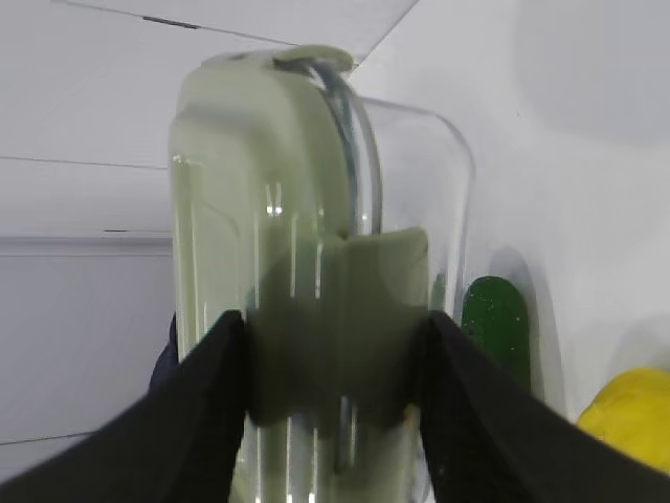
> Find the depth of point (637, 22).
It's roughly 10.3 inches from the lens.
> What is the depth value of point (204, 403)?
It's roughly 3.1 inches from the lens.
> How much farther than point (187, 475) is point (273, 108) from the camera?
That's about 1.5 inches.
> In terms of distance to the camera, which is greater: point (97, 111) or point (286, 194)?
Point (97, 111) is deeper.
